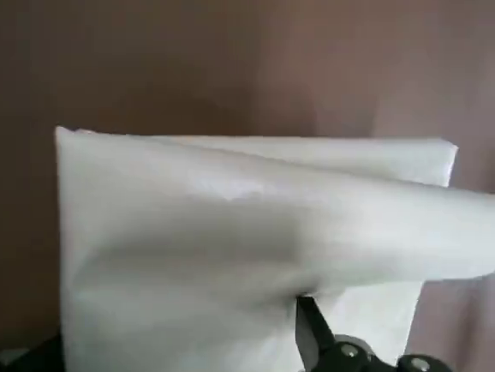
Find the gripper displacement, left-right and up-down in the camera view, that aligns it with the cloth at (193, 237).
left 0.0 centimeters; up 4.3 centimeters
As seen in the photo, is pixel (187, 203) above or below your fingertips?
above
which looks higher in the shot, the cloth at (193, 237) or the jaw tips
the cloth at (193, 237)
